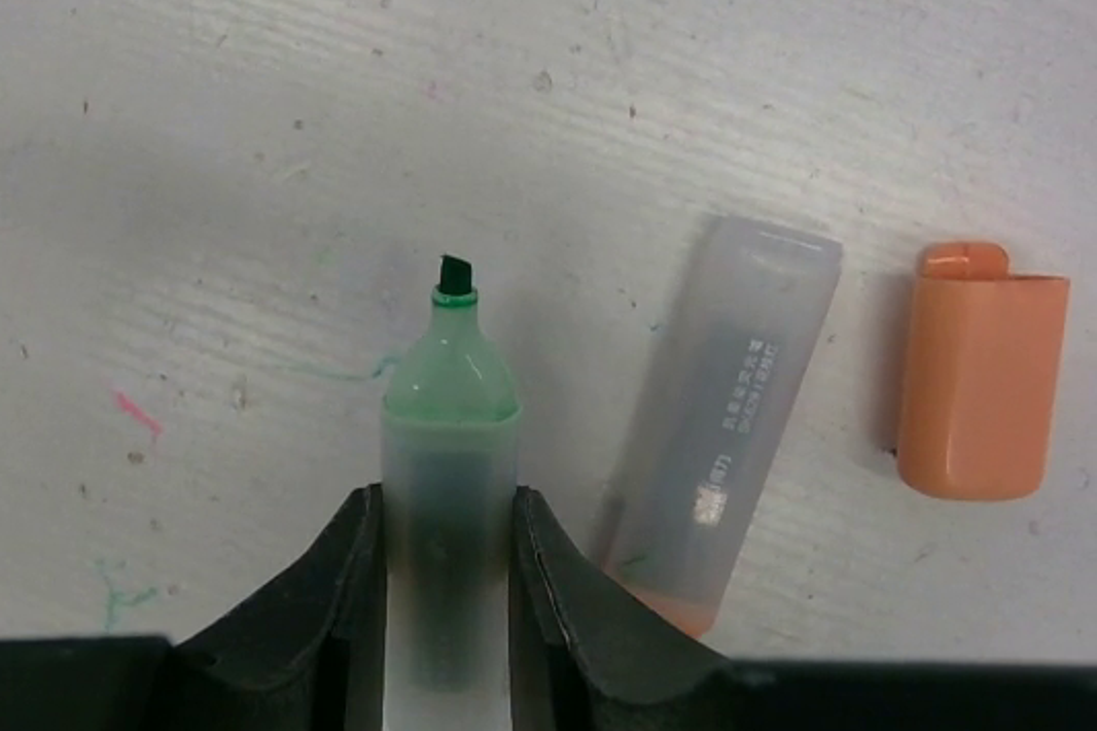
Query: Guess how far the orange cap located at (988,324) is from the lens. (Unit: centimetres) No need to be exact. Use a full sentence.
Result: The estimated depth of the orange cap located at (988,324) from the camera is 13cm.
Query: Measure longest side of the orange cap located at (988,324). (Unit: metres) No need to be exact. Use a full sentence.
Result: The longest visible dimension of the orange cap located at (988,324) is 0.05m.
